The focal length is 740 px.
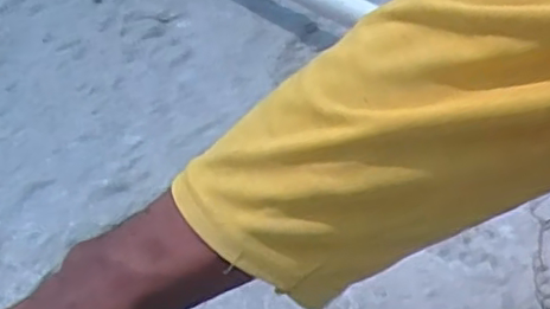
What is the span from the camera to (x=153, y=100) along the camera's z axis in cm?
55.7

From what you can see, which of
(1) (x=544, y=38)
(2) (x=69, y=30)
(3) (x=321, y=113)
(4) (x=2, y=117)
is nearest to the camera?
(1) (x=544, y=38)

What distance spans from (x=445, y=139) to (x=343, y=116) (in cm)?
3.8

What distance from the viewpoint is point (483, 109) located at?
0.267 m

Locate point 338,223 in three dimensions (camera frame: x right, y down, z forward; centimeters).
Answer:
(2.5, 2.7, 29.8)

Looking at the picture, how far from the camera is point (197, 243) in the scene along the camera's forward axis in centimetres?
30.5

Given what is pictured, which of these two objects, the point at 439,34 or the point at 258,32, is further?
the point at 258,32

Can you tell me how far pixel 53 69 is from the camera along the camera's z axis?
568 mm

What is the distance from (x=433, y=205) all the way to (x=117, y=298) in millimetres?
137

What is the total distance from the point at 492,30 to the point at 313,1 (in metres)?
0.359

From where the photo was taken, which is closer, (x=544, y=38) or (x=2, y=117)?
(x=544, y=38)

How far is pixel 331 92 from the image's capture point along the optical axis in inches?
11.41

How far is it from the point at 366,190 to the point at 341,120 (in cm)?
2.9

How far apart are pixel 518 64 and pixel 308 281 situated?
0.121 m

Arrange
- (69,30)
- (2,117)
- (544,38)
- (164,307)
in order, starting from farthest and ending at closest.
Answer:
(69,30) > (2,117) > (164,307) > (544,38)

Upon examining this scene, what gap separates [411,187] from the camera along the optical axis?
0.288m

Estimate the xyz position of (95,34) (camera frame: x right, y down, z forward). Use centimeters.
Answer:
(-14.6, -9.7, 59.2)

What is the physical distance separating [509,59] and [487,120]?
0.88 inches

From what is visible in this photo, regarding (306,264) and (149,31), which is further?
(149,31)

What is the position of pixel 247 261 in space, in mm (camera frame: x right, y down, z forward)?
(-11, 43, 304)

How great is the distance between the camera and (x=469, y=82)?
272mm

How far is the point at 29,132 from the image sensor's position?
20.59 inches

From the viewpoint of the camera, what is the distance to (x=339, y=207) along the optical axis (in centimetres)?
29.5
